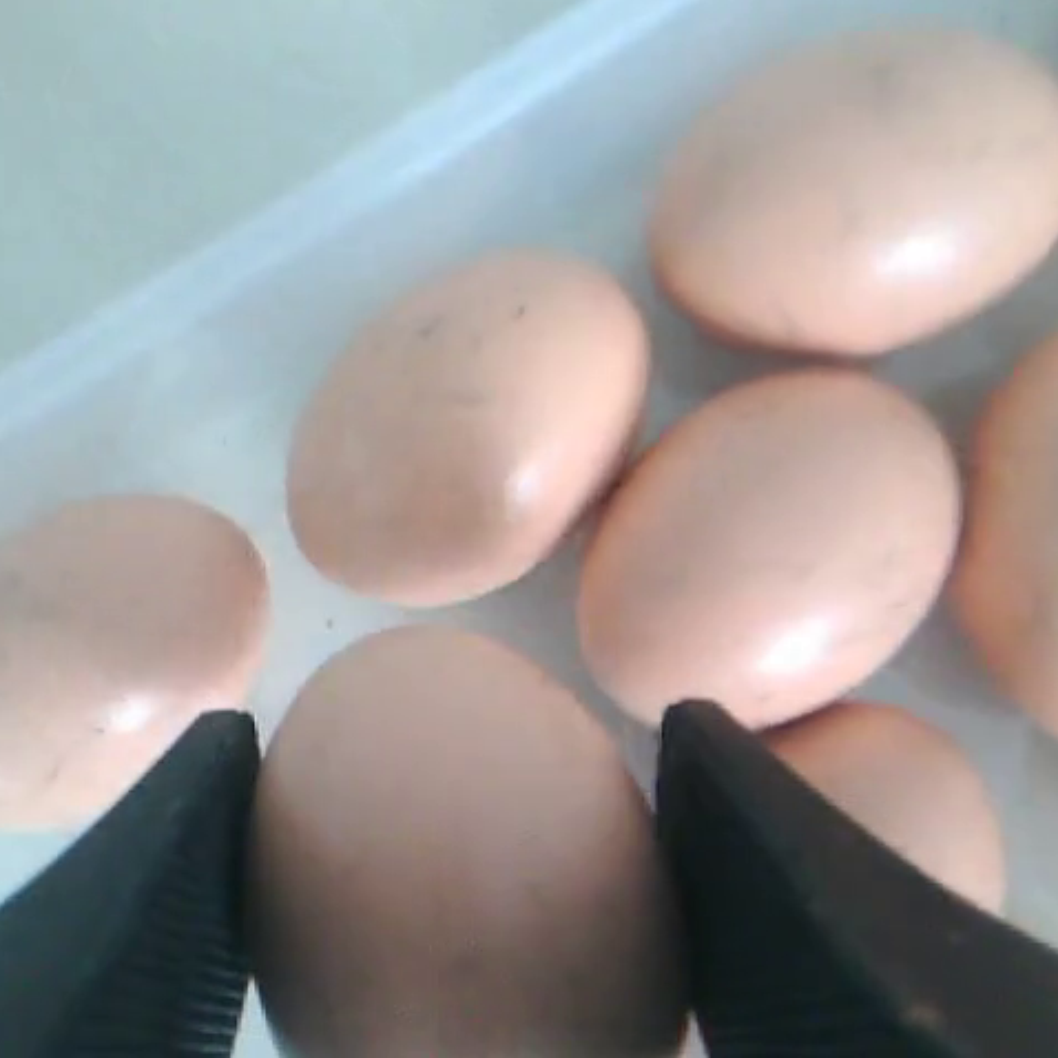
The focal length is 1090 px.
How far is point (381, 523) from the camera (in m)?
0.143
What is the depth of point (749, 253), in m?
0.147
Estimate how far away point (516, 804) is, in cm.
9.6
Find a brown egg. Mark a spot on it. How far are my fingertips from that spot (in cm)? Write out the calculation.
Where the fingertips would meet: pixel (458, 790), depth: about 12.0 cm
Brown egg: pixel (463, 897), depth: about 9.1 cm
Forward = object depth - fingertip depth = 9.1 - 12.0 = -2.9 cm
Right of the fingertips: about 0.0 cm
Down from the fingertips: about 0.1 cm
Total distance = sqrt(forward^2 + right^2 + down^2) = sqrt((-2.9)^2 + 0.0^2 + 0.1^2) = 2.9 cm
